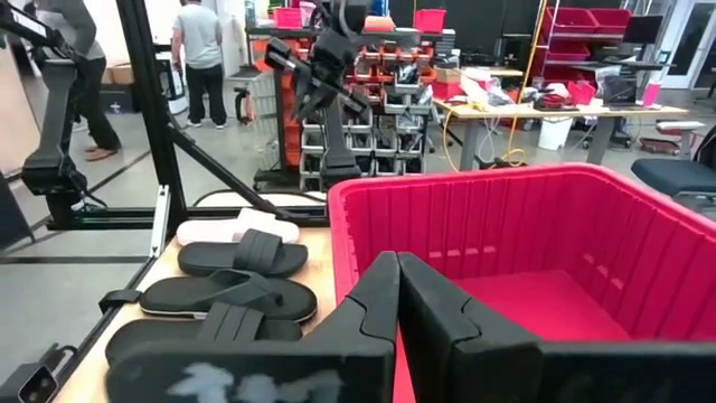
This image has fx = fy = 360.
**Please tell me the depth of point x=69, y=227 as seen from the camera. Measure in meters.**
approx. 0.777 meters

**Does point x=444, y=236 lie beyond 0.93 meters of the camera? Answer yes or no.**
no

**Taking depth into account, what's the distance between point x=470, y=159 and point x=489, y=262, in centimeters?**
approx. 229.4 centimeters

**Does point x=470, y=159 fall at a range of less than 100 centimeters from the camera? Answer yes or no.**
no

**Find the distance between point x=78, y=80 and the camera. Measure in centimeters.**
approx. 75.0 centimeters

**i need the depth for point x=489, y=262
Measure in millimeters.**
approx. 633 millimeters

